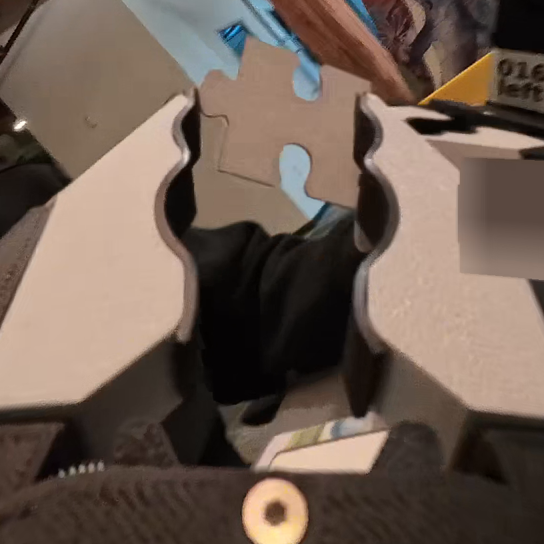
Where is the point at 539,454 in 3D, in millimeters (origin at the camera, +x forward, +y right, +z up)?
(65, 29, -19)

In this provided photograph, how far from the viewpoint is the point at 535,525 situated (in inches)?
2.21

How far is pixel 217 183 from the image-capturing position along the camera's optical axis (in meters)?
4.840

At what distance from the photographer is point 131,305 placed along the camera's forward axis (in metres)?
0.078

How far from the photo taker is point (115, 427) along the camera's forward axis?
72 millimetres

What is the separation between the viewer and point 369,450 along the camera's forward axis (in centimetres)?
32.6

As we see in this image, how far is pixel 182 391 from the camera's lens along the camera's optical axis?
0.275 ft

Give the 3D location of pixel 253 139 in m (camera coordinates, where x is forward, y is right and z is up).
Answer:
(0.147, -0.005, 0.038)

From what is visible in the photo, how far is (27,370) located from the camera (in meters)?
0.071

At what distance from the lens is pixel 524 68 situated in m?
0.253

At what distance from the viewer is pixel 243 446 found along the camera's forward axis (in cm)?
45.8
